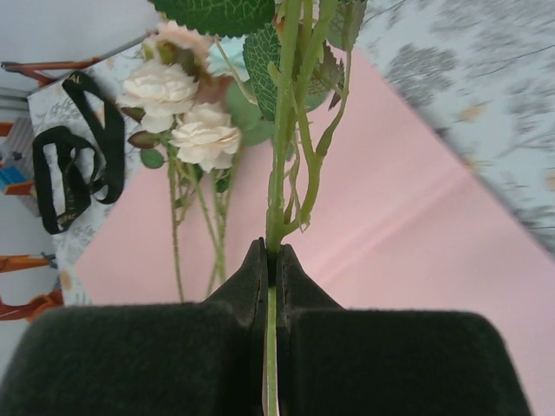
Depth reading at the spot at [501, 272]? Roughly 264 mm
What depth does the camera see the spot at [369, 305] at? Roughly 321 mm
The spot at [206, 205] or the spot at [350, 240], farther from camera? The spot at [206, 205]
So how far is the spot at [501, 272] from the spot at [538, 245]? Roughly 32 mm
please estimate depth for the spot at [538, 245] Roughly 250 mm
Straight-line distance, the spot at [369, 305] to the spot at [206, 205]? Roughly 215 mm
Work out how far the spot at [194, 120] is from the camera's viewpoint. Roughly 313 mm
